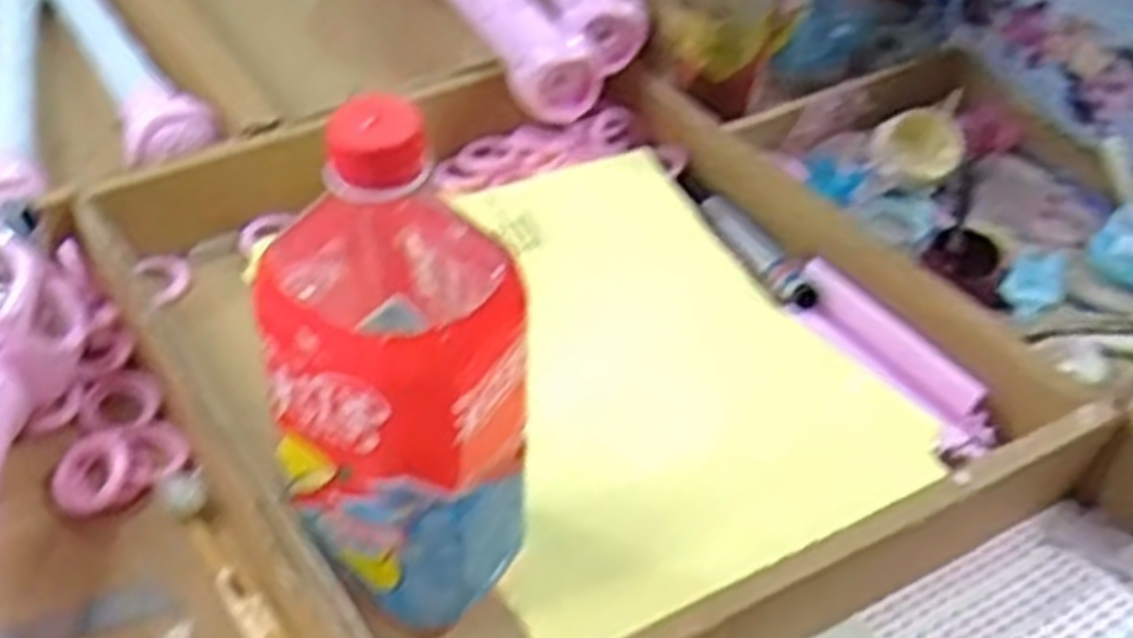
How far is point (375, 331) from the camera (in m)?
0.40
